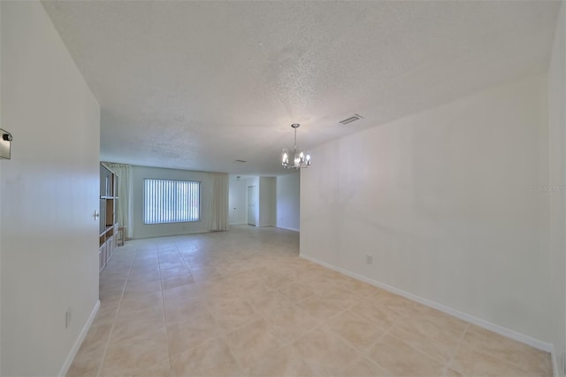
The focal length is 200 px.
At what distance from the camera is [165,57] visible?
1605 millimetres

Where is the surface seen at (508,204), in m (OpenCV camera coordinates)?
(2.19, 0.16, 1.98)

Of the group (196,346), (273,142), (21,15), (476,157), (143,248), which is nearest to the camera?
(21,15)

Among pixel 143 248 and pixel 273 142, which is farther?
pixel 143 248

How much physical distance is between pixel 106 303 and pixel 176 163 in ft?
14.2

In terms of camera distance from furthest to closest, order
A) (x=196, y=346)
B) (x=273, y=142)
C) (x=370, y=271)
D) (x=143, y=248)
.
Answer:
(x=143, y=248) > (x=273, y=142) > (x=370, y=271) > (x=196, y=346)

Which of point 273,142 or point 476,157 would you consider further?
point 273,142

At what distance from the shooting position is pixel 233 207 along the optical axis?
33.4 ft

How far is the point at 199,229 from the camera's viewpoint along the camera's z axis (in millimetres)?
7871

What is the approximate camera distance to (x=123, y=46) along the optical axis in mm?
1482

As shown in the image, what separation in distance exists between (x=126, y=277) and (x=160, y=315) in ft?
5.29

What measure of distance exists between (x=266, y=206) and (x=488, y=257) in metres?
8.19

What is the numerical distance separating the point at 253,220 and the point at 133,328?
26.3 feet

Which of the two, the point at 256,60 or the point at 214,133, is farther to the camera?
the point at 214,133

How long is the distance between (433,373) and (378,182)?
216 centimetres

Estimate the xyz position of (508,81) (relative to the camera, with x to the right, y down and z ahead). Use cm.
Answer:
(215, -102, 195)

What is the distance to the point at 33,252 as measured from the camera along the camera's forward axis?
1128mm

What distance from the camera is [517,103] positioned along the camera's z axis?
1943mm

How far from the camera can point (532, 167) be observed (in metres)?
1.86

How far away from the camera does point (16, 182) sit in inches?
39.3

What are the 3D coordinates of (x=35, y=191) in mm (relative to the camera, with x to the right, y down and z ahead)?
(-1397, 17, 1158)

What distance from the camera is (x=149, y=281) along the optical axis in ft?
10.5

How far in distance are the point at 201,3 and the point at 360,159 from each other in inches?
112
